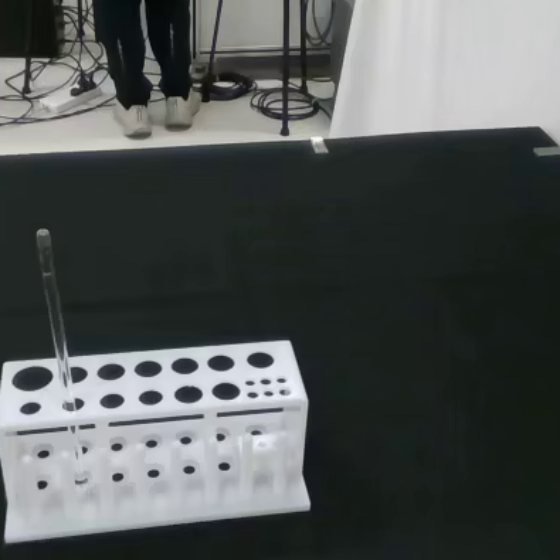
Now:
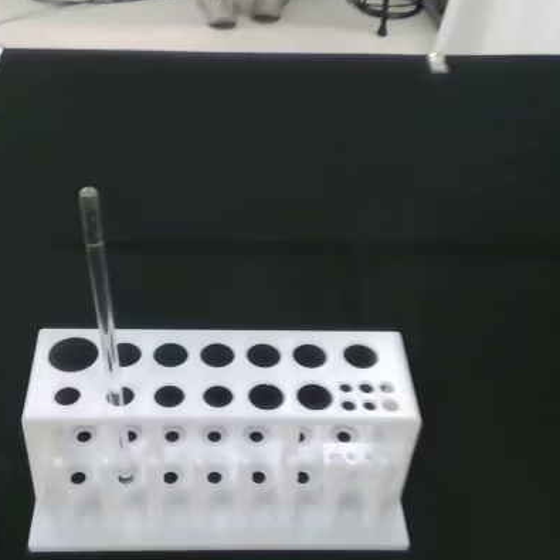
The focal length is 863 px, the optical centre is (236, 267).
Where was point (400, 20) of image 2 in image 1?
[300, 121]
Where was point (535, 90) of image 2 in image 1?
[399, 161]
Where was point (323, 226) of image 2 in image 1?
[231, 278]
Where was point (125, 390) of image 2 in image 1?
[77, 400]
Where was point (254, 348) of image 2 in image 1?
[177, 361]
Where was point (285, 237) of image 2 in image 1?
[200, 289]
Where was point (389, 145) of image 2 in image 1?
[282, 212]
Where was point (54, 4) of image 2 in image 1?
out of view
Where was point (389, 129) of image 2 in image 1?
[281, 200]
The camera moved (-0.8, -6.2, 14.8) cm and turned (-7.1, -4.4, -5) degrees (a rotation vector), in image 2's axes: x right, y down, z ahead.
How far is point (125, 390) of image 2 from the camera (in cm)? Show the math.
Match in image 1: (77, 400)
Lens distortion: small
Corrected for the turn = (77, 400) rotated by (7.1, 4.4, 5) degrees = (140, 280)
Parallax in y = 280 - 390 = -110 px
Pixels from centre = 280 - 267 = 13 px
Depth = (focal length * move down - pixels from centre * move ahead) / parallax = (863 * (-6.2) - 13 * 14.8) / (-110) = (-5350.6 - 192.4) / (-110) = -5543 / (-110) = 50.4 cm
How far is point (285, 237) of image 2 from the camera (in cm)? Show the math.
Match in image 1: (200, 289)
Lens distortion: small
Corrected for the turn = (200, 289) rotated by (7.1, 4.4, 5) degrees = (269, 182)
Parallax in y = 182 - 237 = -55 px
Pixels from centre = 182 - 267 = -85 px
Depth = (focal length * move down - pixels from centre * move ahead) / parallax = (863 * (-6.2) - (-85) * 14.8) / (-55) = (-5350.6 - (-1258)) / (-55) = -4092.6 / (-55) = 74.4 cm
